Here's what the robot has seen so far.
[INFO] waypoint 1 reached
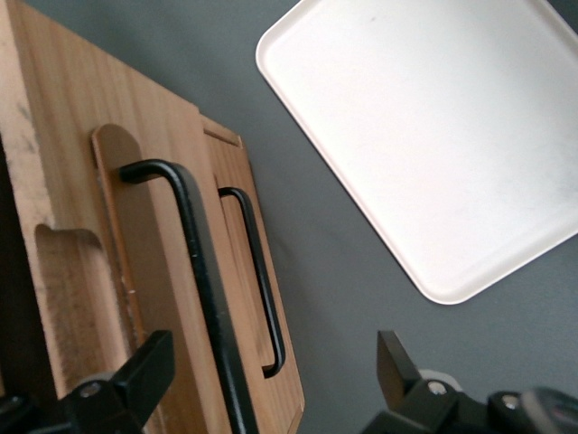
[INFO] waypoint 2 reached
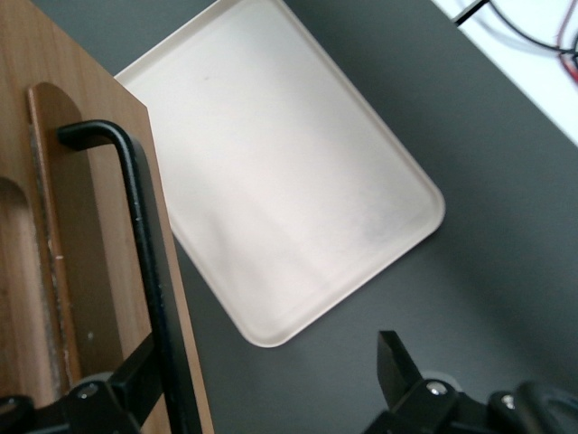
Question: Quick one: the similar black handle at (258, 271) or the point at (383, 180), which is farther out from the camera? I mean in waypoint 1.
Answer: point at (383, 180)

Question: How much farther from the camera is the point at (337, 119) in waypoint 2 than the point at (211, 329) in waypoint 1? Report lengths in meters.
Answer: 0.253

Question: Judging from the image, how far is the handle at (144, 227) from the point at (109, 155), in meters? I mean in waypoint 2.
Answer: 0.084

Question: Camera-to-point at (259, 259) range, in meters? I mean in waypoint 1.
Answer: 0.312

